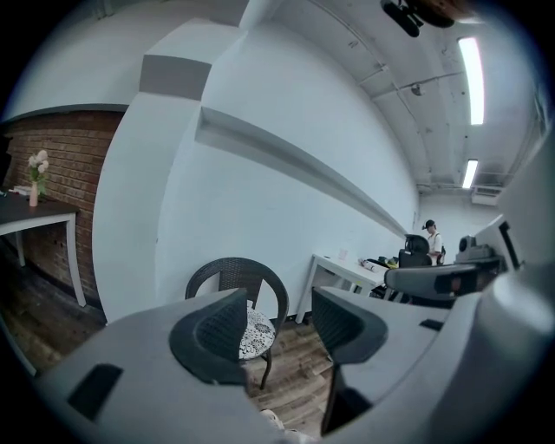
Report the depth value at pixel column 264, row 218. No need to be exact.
0.91 meters
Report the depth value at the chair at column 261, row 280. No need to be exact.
0.81 meters
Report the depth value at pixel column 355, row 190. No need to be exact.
1.24 meters
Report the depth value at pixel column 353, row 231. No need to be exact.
1.43 meters
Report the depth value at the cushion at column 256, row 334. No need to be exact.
0.51 meters
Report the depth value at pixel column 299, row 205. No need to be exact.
1.03 meters
